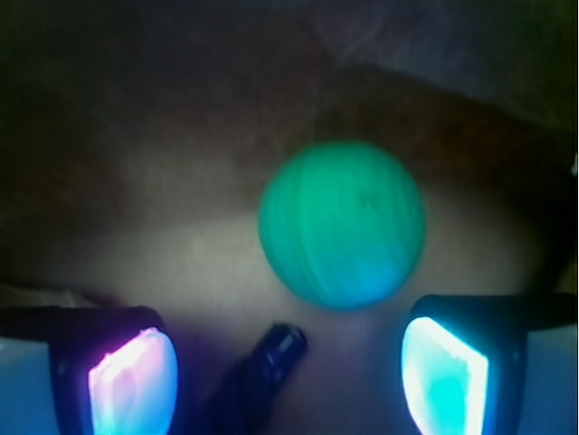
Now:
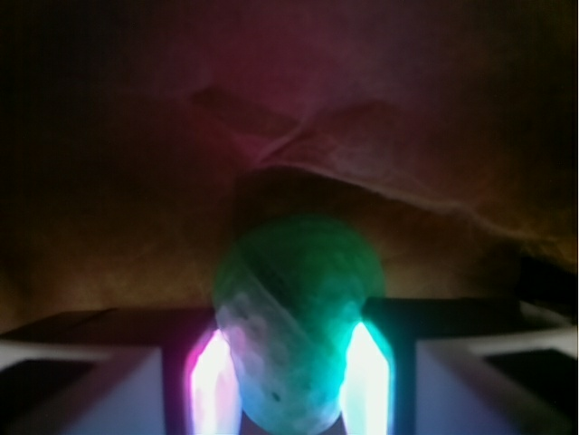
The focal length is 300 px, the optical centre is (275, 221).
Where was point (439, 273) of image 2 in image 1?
[492, 190]
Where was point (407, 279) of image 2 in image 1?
[462, 193]
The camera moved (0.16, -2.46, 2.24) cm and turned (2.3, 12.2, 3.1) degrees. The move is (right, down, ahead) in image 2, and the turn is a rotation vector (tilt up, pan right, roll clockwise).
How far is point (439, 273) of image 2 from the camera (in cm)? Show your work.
Match in image 1: (492, 190)
Lens distortion: too large to triangulate
Estimated depth ≈ 8.6 cm
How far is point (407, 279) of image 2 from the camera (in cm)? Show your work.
Match in image 1: (462, 193)
Lens distortion: too large to triangulate
Estimated depth ≈ 8.5 cm
